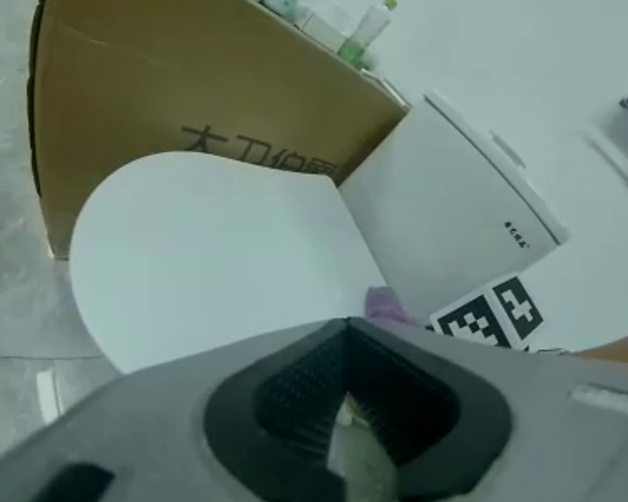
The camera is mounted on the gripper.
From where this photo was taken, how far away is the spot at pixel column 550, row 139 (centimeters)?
40.4
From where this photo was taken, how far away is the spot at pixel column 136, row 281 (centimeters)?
23.9
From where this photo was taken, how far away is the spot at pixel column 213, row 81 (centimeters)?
29.2
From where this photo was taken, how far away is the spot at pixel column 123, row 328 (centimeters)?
21.3
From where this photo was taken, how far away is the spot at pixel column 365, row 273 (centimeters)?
42.9
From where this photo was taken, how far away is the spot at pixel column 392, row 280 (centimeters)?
47.6
